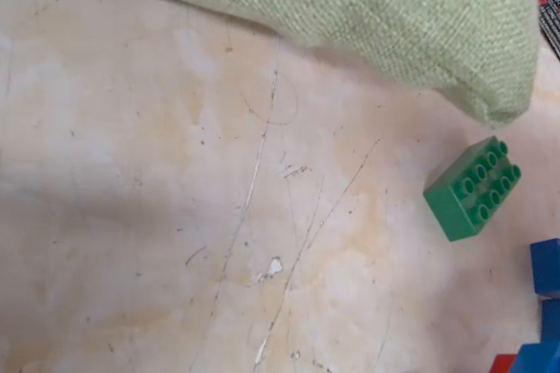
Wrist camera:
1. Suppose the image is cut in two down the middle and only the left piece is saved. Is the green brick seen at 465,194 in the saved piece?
no
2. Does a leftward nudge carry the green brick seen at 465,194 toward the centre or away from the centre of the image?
toward the centre
